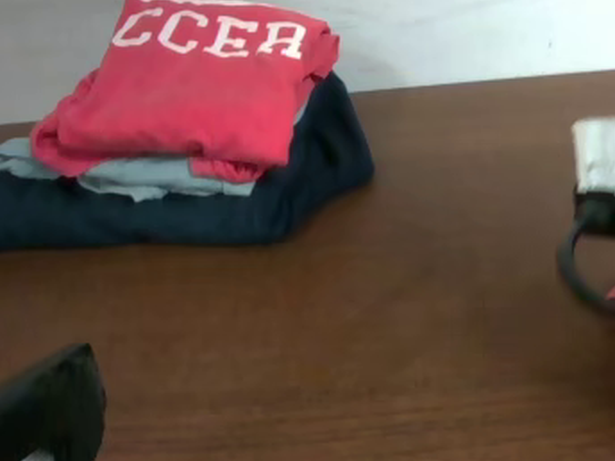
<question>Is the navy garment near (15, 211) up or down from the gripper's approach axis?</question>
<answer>Down</answer>
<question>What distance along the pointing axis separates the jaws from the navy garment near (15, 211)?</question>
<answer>0.283 m</answer>
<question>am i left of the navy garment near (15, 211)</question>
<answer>No</answer>
